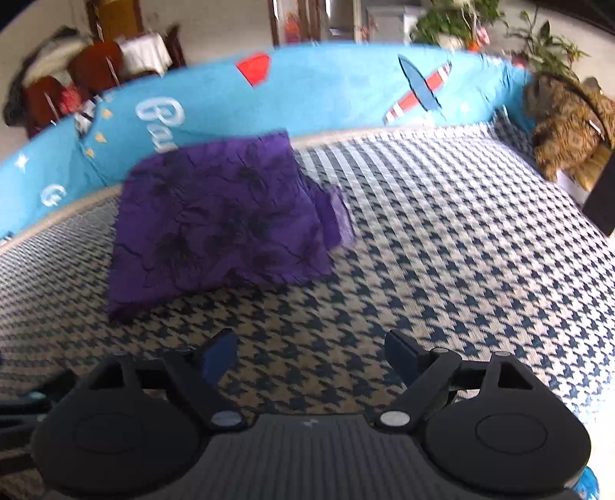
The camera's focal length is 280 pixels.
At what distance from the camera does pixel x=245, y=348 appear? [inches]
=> Its depth is about 9.2 inches.
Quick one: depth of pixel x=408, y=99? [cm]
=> Depth: 45.6 centimeters.
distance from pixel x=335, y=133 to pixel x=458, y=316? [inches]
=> 14.6 inches or so.
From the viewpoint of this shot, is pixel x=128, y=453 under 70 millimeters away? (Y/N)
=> Y.
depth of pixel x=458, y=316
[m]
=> It's about 0.230 meters away.
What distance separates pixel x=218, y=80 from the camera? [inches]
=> 15.3 inches.
